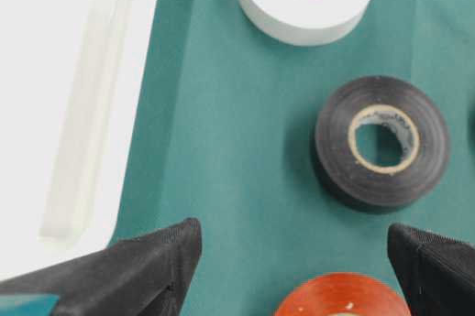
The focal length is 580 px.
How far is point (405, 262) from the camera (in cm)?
15.2
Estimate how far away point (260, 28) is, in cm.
31.5
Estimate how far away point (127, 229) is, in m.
0.279
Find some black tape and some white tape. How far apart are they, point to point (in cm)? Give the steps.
Black tape: at (361, 186), depth ≈ 28.4 cm
White tape: at (296, 18), depth ≈ 30.1 cm
Difference across the image ≈ 9.3 cm
Depth difference = 30.1 - 28.4 = 1.7 cm
Distance = √(difference across the image² + depth difference²) = √(9.3² + 1.7²) = 9.5 cm
